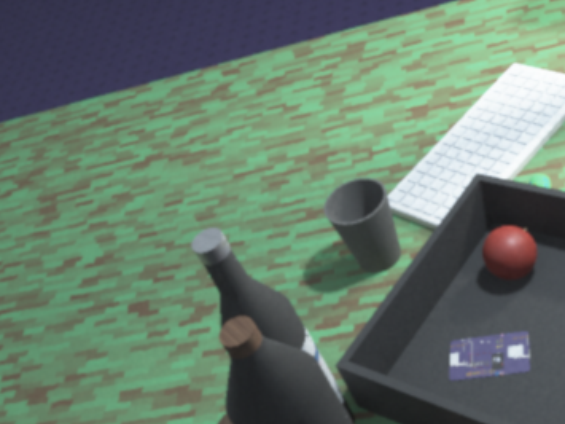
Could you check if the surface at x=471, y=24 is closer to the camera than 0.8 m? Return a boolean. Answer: False
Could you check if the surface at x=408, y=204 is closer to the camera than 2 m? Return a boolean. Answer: True
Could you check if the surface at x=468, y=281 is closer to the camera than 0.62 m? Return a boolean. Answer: False
